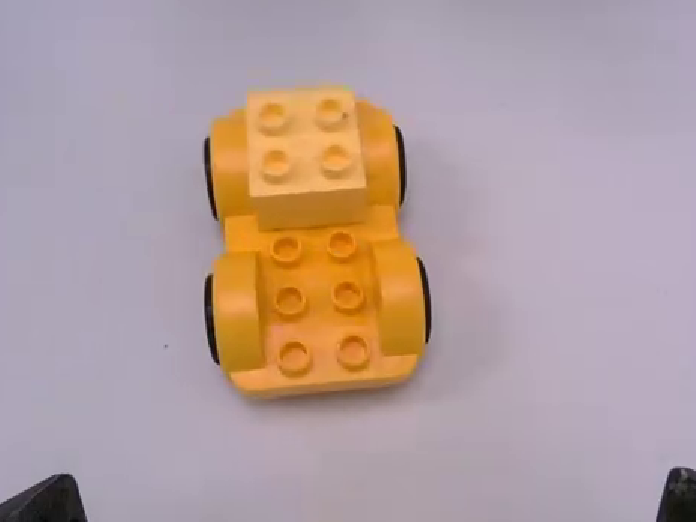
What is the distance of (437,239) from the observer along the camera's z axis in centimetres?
19.9

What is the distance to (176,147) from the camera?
0.214m

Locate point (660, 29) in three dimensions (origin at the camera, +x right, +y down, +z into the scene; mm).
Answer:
(134, -99, 249)

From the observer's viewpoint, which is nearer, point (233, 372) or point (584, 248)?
point (233, 372)

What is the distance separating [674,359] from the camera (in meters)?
0.182

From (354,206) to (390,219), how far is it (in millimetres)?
15

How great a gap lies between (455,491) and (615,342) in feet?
0.234

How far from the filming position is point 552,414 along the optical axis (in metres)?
0.173

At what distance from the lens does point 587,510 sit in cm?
16.1

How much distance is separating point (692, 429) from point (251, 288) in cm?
13.8

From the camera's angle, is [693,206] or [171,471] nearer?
[171,471]

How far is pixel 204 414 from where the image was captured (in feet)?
0.560

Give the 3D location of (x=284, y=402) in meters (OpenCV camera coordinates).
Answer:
(-0.019, 0.042, 0.173)

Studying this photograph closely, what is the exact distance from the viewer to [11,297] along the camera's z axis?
0.186m

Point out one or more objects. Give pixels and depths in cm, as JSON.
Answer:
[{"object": "yellow car", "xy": [320, 266], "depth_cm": 17.0}]

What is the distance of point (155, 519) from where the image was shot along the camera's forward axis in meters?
0.157

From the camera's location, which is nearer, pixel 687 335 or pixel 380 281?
pixel 380 281

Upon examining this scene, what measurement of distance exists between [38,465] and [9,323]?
46 mm
